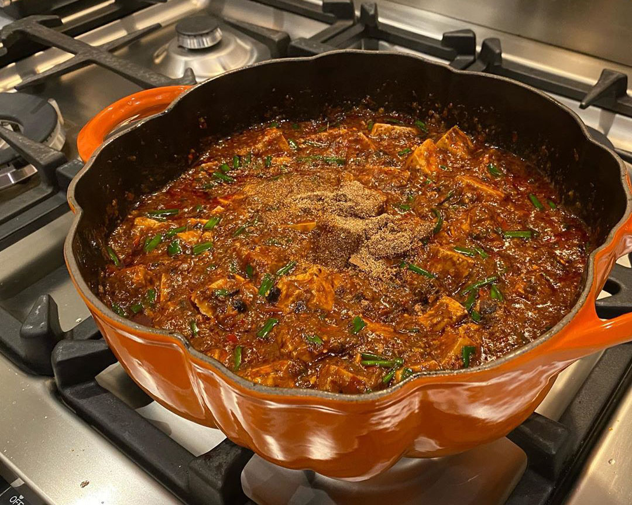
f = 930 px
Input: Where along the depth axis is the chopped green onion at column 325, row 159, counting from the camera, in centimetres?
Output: 52.1 centimetres.
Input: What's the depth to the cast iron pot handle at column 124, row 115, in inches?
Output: 19.0 inches.
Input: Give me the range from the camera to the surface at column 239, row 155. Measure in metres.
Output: 0.529 metres.
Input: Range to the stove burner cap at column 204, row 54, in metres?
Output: 0.641 metres.
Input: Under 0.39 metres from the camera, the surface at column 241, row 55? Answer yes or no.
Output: No.
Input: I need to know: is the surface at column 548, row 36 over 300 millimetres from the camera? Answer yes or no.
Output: Yes.
